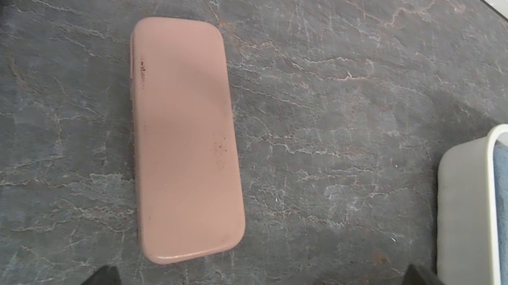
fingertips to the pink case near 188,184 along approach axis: 10 centimetres.
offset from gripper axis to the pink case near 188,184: Left 5 centimetres, down 5 centimetres.
